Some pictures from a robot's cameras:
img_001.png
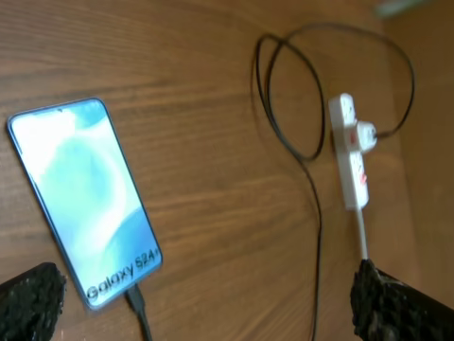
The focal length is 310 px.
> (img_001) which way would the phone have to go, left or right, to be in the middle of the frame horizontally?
Right
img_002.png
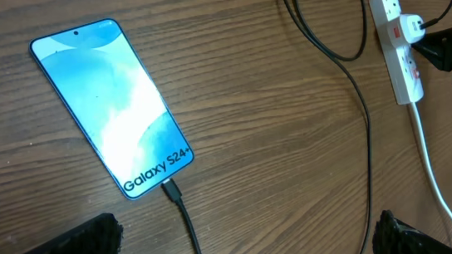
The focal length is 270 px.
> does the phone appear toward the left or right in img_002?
Left
